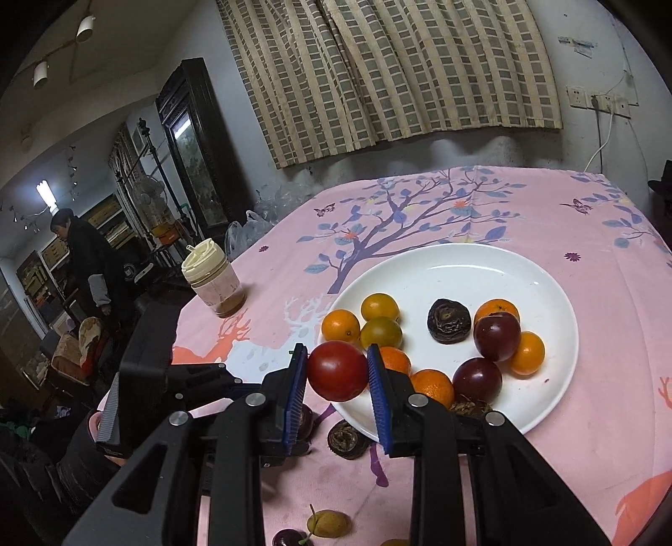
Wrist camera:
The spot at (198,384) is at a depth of 7.9 in.
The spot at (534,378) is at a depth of 6.3 in.
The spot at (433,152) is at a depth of 37.9 in.
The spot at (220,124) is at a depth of 52.3 in.
